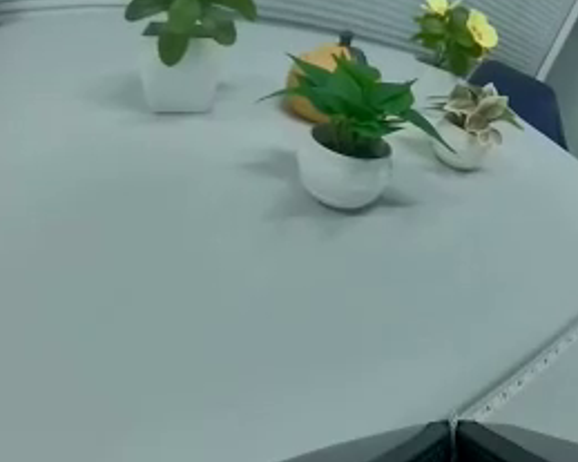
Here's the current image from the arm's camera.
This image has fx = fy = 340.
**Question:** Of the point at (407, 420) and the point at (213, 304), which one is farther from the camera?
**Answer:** point at (213, 304)

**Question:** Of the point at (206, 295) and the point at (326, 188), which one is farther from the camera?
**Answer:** point at (326, 188)

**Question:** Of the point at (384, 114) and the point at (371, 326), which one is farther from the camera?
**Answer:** point at (384, 114)

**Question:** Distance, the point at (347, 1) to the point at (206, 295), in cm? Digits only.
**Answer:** 84.3

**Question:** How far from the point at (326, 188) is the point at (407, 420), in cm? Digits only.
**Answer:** 14.1

